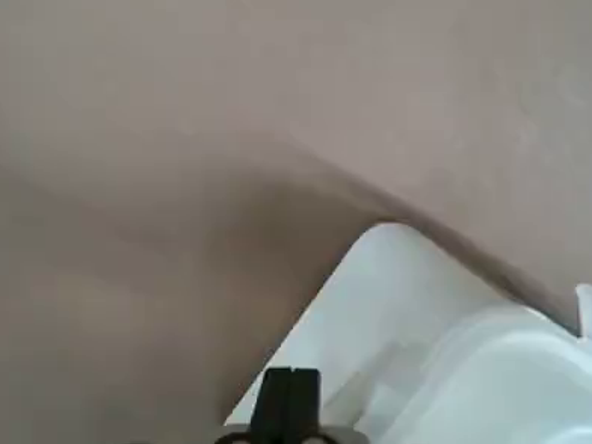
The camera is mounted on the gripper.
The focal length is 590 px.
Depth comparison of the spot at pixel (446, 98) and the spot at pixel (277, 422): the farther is the spot at pixel (446, 98).
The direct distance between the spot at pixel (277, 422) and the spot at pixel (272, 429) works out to 0.003 meters.
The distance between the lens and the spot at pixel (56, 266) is 0.230 meters.
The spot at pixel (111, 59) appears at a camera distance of 0.210 meters.
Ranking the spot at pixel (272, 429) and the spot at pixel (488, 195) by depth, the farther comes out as the spot at pixel (488, 195).
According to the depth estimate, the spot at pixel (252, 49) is 0.216 meters from the camera.
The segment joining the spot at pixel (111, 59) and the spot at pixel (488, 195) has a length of 0.160 meters.
